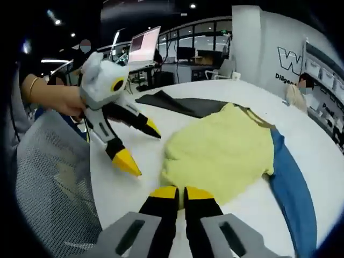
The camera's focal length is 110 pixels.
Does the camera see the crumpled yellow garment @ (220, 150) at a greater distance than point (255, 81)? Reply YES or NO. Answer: NO.
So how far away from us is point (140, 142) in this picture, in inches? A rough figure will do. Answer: 10in.
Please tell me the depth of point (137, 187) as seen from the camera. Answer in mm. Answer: 163mm.
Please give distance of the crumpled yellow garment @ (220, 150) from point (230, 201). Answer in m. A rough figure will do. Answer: 0.10m.
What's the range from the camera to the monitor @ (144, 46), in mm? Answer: 530mm.
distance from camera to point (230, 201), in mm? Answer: 136mm.
